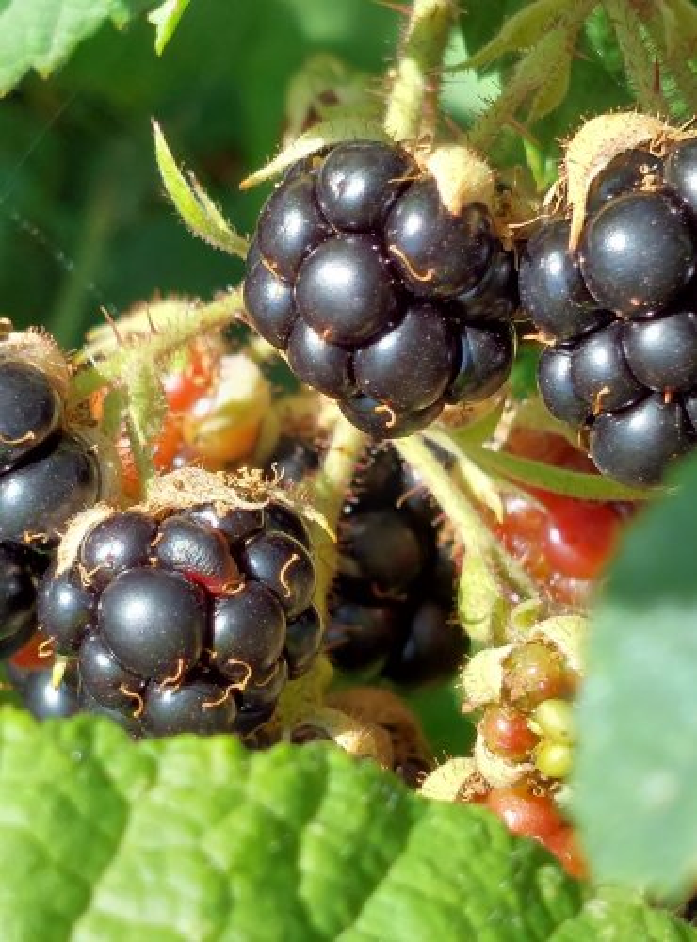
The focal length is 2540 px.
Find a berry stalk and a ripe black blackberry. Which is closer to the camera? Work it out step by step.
Berry stalk: at (159, 343), depth ~ 17.5 cm
Ripe black blackberry: at (381, 289), depth ~ 15.2 cm
Comparison: 15.2 < 17.5
Closer: ripe black blackberry
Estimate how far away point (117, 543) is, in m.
0.16
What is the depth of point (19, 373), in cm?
16.6
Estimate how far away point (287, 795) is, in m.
0.15
